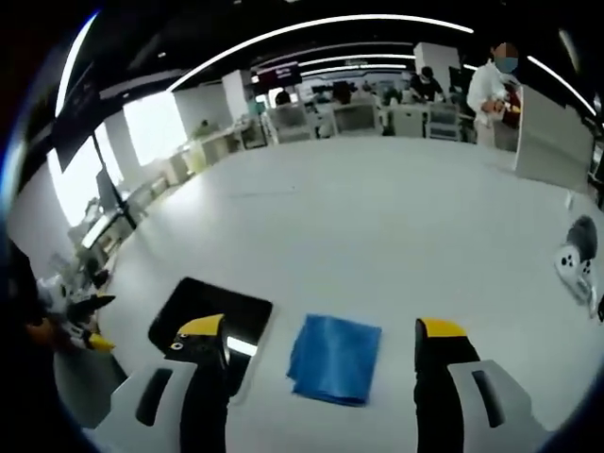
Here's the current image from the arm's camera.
Q1. From this vantage point, how far off is the cloth seen at x=334, y=358?
A1. I'd say 0.18 metres.

Q2. what's the gap in depth from the spot at x=274, y=237 to the spot at x=235, y=119
A2. By about 4.62 metres.

Q3. I'd like to know the distance between the cloth seen at x=334, y=358 and the spot at x=263, y=193.
A3. Just about 0.49 metres.

Q4. Compared with the spot at x=403, y=74, is the spot at x=330, y=73 closer to the camera?
A4. no

Q5. Distance of the spot at x=263, y=193 from the lens?
A5. Estimated at 0.57 metres.

Q6. From the camera's point of view, which is nearer: the spot at x=260, y=85 or the spot at x=350, y=364?
A6. the spot at x=350, y=364

